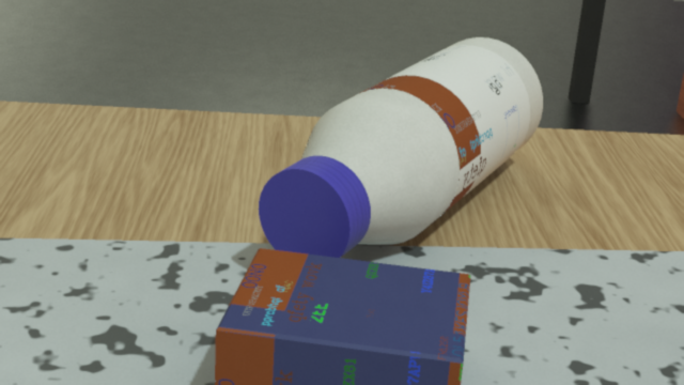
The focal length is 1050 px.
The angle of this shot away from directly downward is 67°.
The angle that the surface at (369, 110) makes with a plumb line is 68°.
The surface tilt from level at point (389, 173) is 60°.
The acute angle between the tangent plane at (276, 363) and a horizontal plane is 90°.
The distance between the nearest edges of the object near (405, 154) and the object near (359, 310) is 1.7 centimeters.
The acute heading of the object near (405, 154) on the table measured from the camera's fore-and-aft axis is 27°.
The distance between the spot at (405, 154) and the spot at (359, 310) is 7.6 centimeters.
